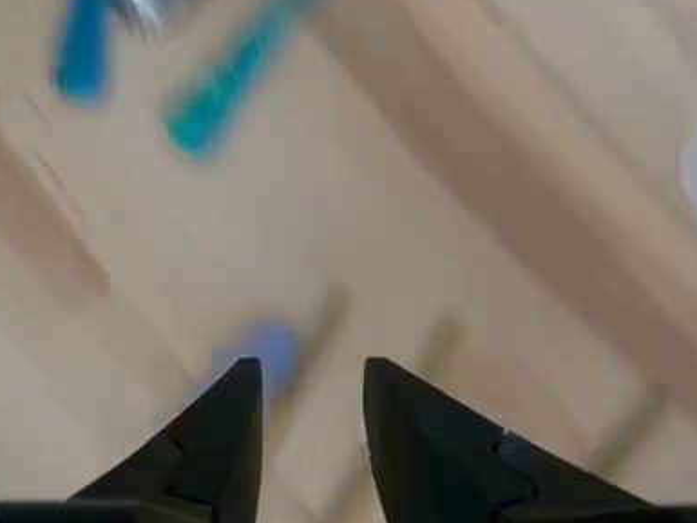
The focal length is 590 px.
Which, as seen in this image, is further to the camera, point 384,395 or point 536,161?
point 536,161

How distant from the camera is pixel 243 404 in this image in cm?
8.2

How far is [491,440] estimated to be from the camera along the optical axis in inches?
2.96

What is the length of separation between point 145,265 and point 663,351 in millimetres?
181

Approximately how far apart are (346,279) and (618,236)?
3.63 inches

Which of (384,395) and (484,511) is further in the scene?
(384,395)

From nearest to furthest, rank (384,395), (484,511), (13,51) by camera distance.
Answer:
(484,511)
(384,395)
(13,51)

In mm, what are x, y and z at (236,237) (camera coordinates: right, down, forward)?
(-40, -8, 204)

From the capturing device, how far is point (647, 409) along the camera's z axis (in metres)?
0.214

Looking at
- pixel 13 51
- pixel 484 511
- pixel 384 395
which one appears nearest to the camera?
pixel 484 511

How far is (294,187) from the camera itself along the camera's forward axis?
8.04 inches

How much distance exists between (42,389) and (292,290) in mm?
100

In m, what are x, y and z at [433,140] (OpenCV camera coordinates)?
(0.028, -0.041, 0.206)

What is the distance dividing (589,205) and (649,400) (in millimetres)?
70

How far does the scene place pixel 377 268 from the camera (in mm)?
207

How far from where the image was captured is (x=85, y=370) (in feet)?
0.662

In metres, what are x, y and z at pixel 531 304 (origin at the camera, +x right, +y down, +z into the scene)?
(0.061, 0.015, 0.210)

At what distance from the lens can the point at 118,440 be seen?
0.667ft

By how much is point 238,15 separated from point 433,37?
0.067 meters

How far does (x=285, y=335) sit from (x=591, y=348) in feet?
0.344

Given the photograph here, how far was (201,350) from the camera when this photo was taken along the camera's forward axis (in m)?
0.204

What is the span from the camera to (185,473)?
61mm

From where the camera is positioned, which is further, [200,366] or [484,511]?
[200,366]
